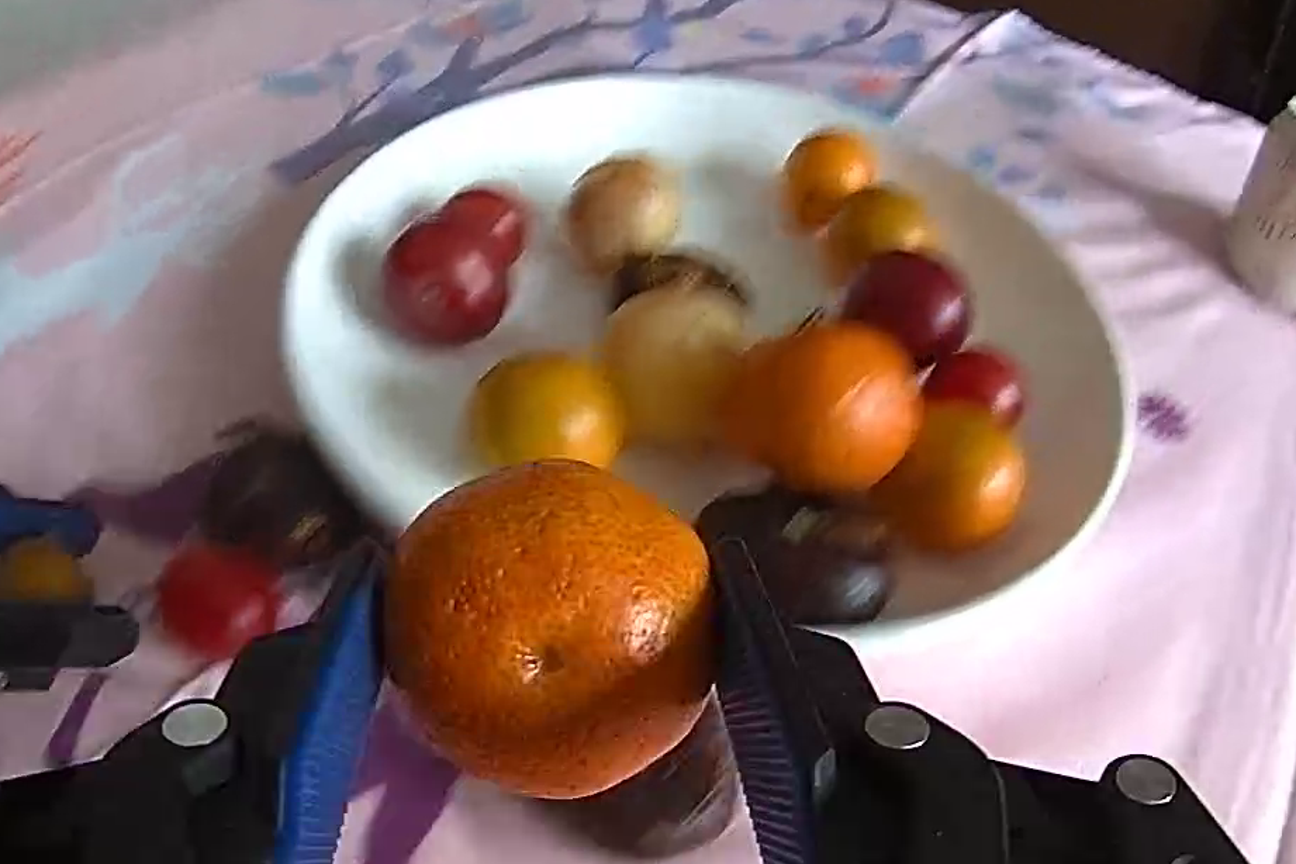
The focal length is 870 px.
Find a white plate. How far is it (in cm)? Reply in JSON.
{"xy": [1094, 425], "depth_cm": 21.2}
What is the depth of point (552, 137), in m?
0.332
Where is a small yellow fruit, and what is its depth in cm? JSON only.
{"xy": [37, 576], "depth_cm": 17.1}
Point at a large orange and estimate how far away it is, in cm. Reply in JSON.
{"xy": [550, 626], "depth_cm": 10.0}
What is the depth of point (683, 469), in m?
0.227
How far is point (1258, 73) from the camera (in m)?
0.788
